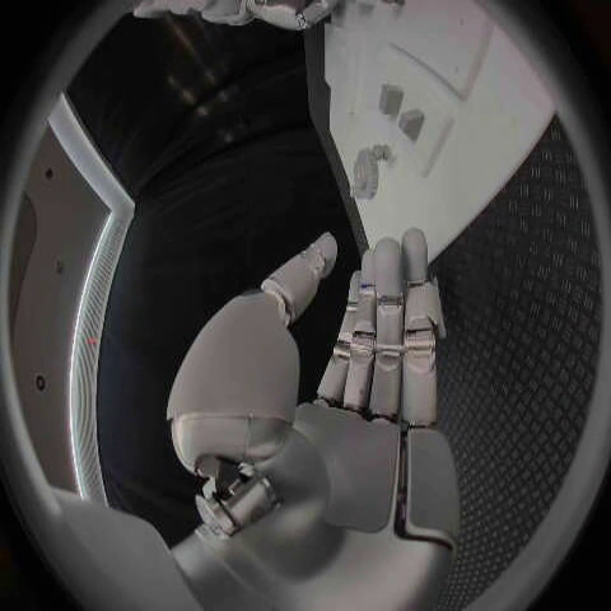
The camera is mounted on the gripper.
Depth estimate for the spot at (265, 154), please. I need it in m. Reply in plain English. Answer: Somewhere near 1.154 m.
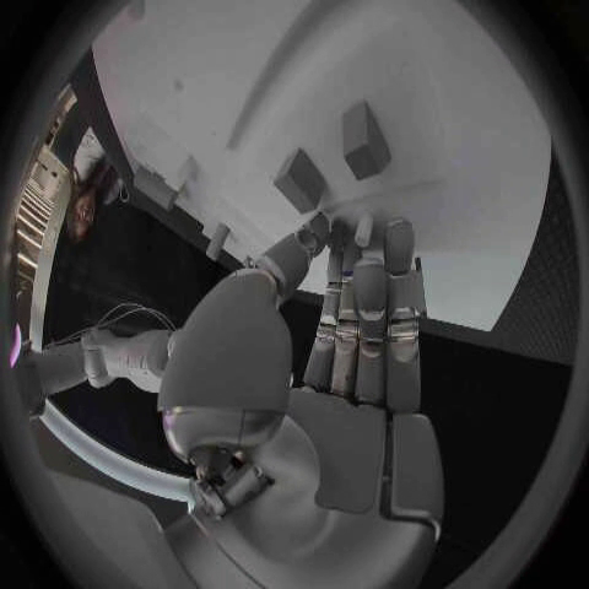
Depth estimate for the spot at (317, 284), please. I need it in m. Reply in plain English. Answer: Somewhere near 0.264 m.
